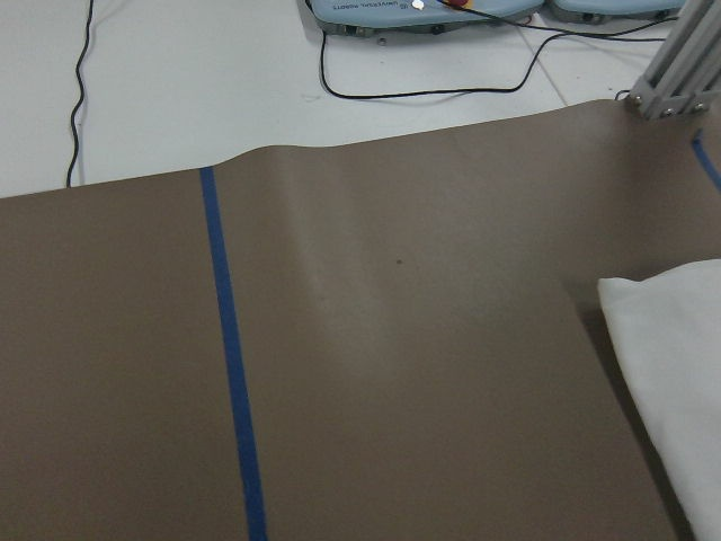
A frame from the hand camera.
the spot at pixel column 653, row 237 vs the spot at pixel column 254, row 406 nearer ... the spot at pixel column 254, row 406
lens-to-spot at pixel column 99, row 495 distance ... 28.2 cm
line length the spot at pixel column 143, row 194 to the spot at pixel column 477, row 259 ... 24.6 cm
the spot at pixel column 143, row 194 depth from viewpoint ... 38.3 cm
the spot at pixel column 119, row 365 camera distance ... 31.8 cm
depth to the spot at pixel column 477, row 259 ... 37.3 cm
